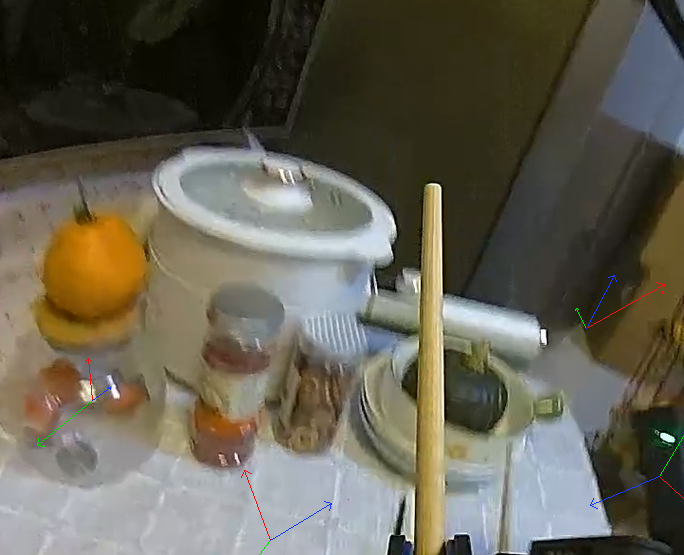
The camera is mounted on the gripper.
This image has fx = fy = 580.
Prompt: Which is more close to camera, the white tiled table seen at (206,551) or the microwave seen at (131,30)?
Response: The white tiled table.

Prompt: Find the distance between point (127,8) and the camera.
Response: 49.6 centimeters.

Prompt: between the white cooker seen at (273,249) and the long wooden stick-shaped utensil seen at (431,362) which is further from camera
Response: The white cooker.

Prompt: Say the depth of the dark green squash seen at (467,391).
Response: 49.7 centimeters.

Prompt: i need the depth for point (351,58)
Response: 90.9 centimeters.

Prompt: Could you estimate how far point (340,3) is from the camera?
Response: 90.6 centimeters.

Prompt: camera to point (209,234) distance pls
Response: 46.5 centimeters.

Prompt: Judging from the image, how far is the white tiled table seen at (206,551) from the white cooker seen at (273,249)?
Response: 23.6 centimeters.

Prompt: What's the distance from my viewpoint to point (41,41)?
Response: 44.7 centimeters.

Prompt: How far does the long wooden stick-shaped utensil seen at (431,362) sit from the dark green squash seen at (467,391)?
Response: 36.7 centimeters.

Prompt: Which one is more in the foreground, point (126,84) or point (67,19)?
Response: Point (67,19).

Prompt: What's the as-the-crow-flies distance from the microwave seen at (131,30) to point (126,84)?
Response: 5.7 centimeters.

